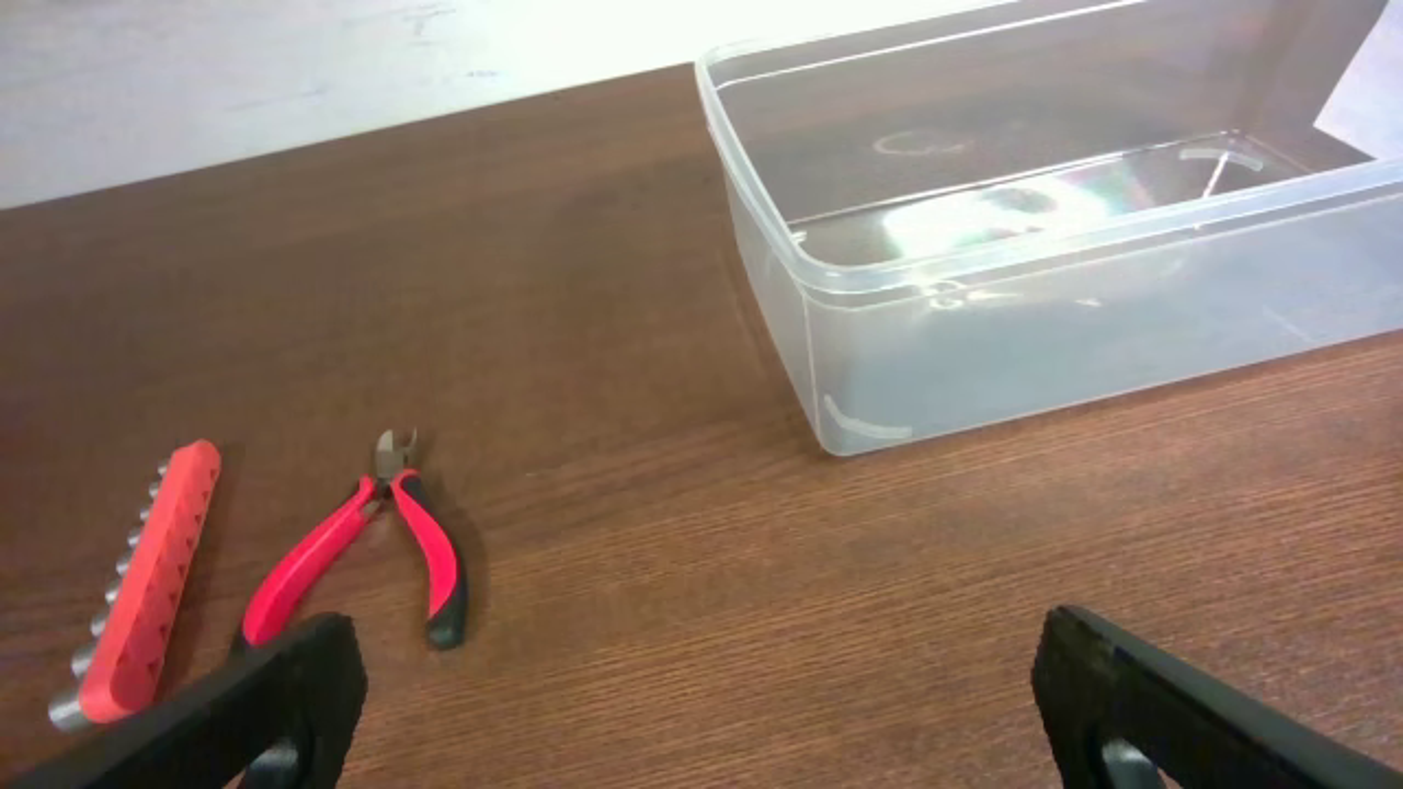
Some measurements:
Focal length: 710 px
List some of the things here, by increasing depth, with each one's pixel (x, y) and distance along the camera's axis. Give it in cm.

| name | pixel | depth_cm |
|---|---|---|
| red pliers | [270, 608] | 26.0 |
| clear plastic container | [948, 224] | 37.6 |

